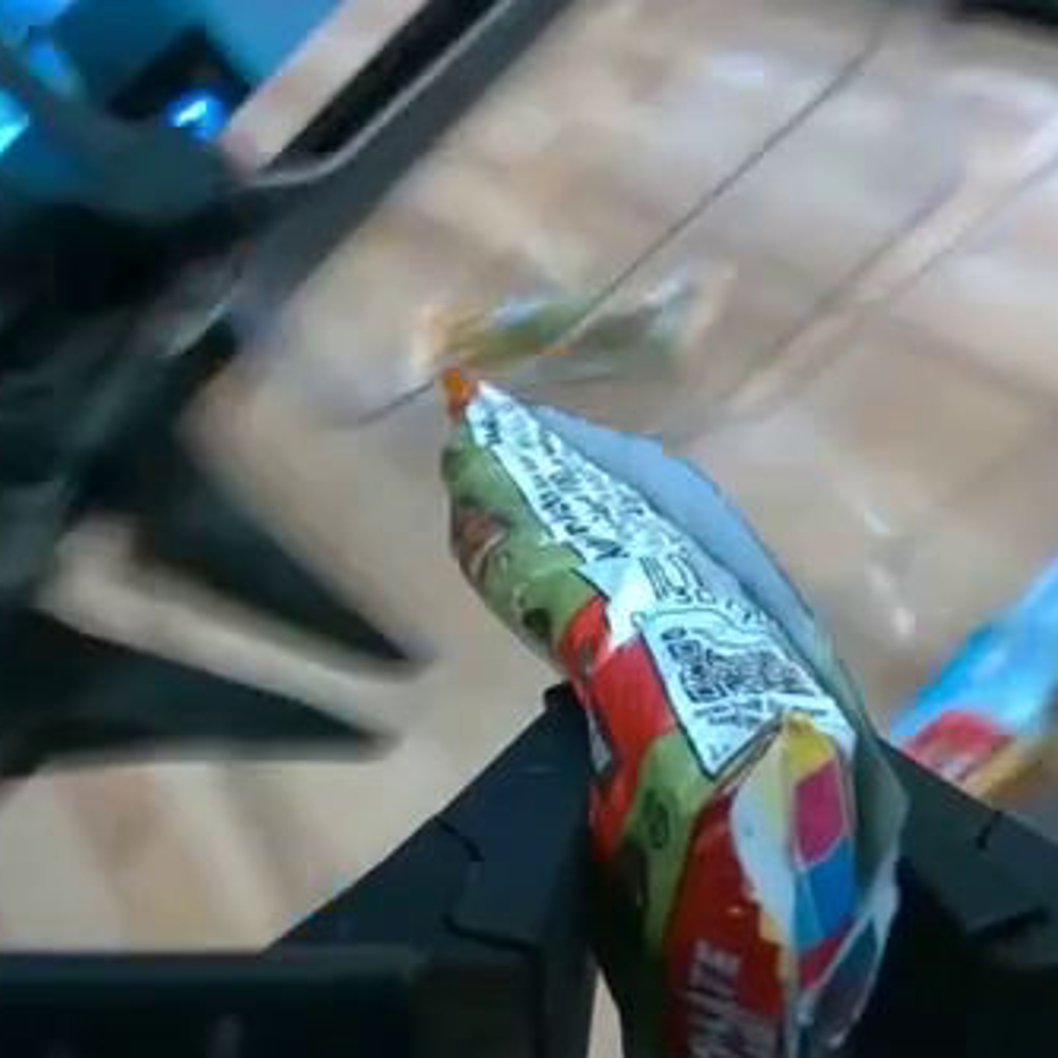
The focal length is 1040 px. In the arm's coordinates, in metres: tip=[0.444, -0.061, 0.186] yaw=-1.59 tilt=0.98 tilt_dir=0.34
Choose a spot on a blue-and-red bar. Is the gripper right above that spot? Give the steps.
Blue-and-red bar: at (1040, 647)
Spot straight below the gripper: (702, 740)
Gap right in the picture: about 0.028 m
Gap up in the picture: about 0.078 m
Picture right, in the arm's axes = (cos(yaw), sin(yaw)) = (cos(-1.59), sin(-1.59)) = (-0.019, -1.000)
Picture up, in the arm's axes = (-sin(yaw), cos(yaw)) = (1.000, -0.019)
Move = gap right * picture right + gap up * picture up = 0.028 * (-0.019, -1.000) + 0.078 * (1.000, -0.019) = (0.077, -0.029) m
Target = tip + move = (0.444, -0.061) + (0.077, -0.029) = (0.521, -0.090) m
Distance to move = sqrt(0.077^2 + (-0.029)^2) = 0.082 m
Lined up (within 0.02 m)? 0.082 >= 0.02, so no
